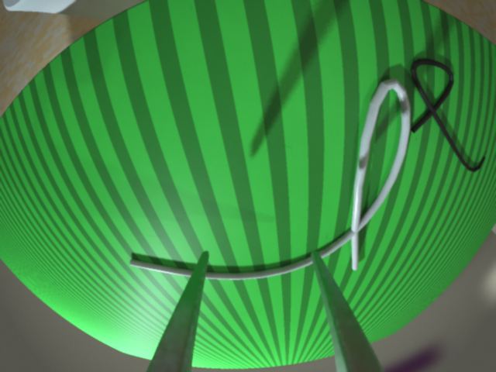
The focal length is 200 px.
The lateral and vertical move bringing the gripper in line with the surface at (186, 167) is 44 mm left and 46 mm up.
The lateral and vertical move bringing the gripper in line with the surface at (397, 194) is 112 mm right and 23 mm up.
The lateral and vertical move bringing the gripper in line with the surface at (231, 270) is 23 mm left and 57 mm down.
Only counting the approach direction, the surface at (186, 167) is forward of the fingertip plane by 24 mm.
